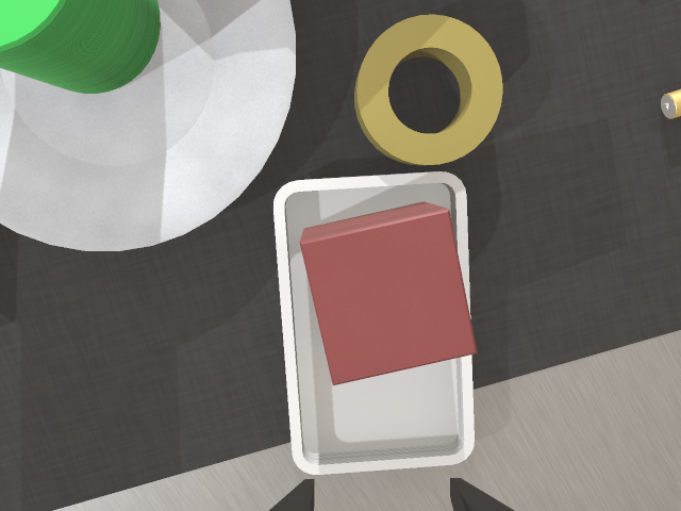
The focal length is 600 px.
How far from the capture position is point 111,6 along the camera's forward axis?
0.601 ft

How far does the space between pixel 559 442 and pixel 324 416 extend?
0.11 meters

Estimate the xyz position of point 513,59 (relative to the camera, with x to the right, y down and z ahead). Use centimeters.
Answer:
(7.1, -8.1, 24.7)

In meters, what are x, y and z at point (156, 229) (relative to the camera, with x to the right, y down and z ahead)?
(-0.071, -0.010, 0.234)

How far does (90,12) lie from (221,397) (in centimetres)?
16.1

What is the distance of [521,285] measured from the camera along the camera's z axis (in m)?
0.26

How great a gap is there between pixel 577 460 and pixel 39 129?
271 millimetres

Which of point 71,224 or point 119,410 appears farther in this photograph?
point 119,410

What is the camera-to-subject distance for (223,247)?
0.831 feet

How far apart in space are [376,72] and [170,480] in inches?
7.68

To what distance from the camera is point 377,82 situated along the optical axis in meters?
0.23

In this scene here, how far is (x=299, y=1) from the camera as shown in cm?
24.1

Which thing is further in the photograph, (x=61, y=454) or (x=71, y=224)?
(x=61, y=454)

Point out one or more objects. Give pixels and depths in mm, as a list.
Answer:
- tray [381,406]: 262 mm
- cube [387,291]: 203 mm
- plate [150,132]: 242 mm

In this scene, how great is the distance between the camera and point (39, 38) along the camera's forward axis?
0.527 feet

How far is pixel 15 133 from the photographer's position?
0.24 metres

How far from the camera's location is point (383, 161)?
0.822 ft
